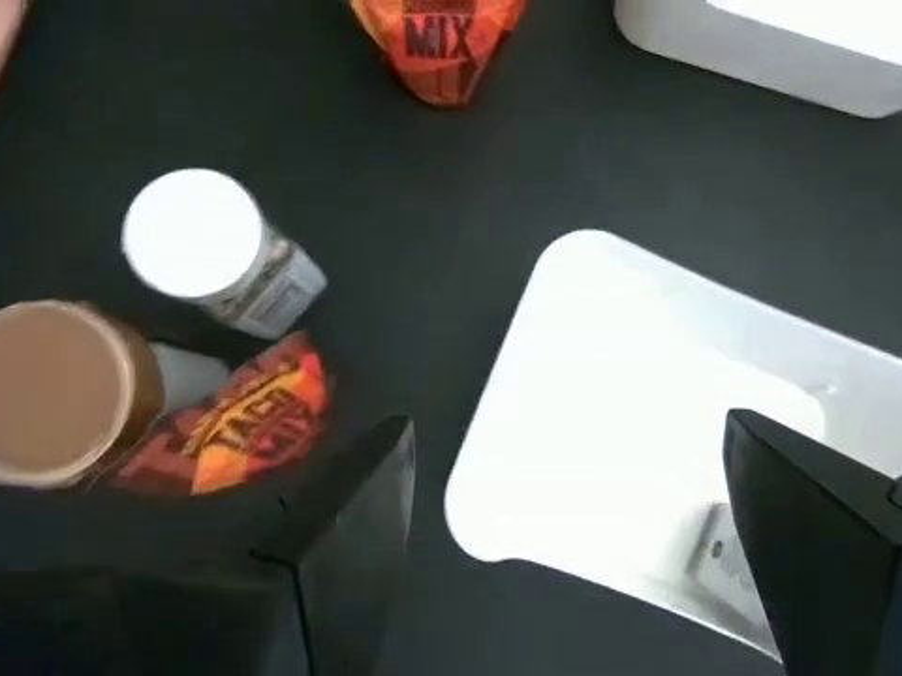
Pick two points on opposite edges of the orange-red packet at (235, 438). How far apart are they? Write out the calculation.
Actual span ≈ 7.5 cm
Opposite edges: (153, 494), (327, 377)
Apparent span = √((327 - 153)² + (494 - 377)²) = 210 px
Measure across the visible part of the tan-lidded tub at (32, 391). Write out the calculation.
Actual span ≈ 5.9 cm
Opposite edges: (11, 304), (121, 454)
Apparent span = √((121 - 11)² + (454 - 304)²) = 186 px
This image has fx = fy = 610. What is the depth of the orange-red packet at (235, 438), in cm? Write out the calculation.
Depth = focal length · actual span / apparent span = 610 · 7.5 / 210 = 21.8 cm
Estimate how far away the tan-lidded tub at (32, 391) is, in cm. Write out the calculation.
Depth = focal length · actual span / apparent span = 610 · 5.9 / 186 = 19.3 cm
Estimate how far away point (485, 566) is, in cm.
30.5
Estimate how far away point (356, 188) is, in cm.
31.9
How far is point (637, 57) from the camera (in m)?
0.34
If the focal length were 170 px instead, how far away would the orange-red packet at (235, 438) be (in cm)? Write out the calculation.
Depth = focal length · actual span / apparent span = 170 · 7.5 / 210 = 6.1 cm
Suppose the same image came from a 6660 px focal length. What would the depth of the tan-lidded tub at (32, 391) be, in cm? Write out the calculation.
Depth = focal length · actual span / apparent span = 6660 · 5.9 / 186 = 211.3 cm
